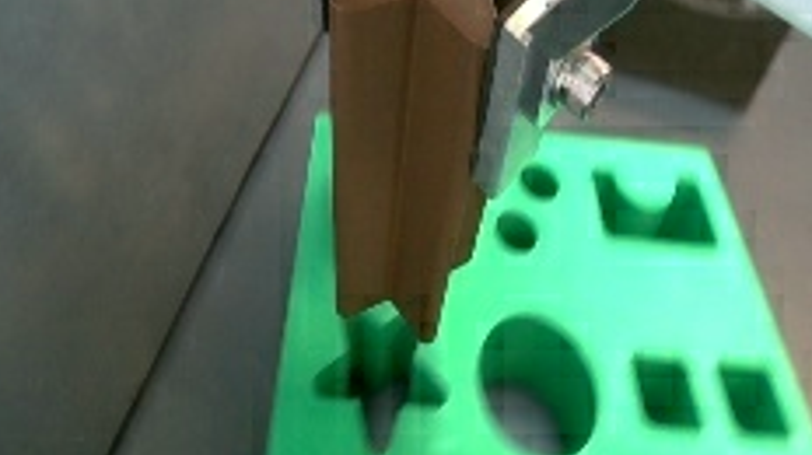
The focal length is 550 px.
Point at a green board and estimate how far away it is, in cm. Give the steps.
Position in the image: (610, 330)
Edges: (282, 374), (806, 406)
Apparent size = √((806 − 282)² + (406 − 374)²) = 525 px
Actual size ≈ 23.0 cm
Depth = focal length × actual size / apparent size = 550 × 23.0 / 525 = 24.1 cm
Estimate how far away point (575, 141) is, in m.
0.318
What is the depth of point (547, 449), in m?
0.269
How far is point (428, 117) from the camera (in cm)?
13.7
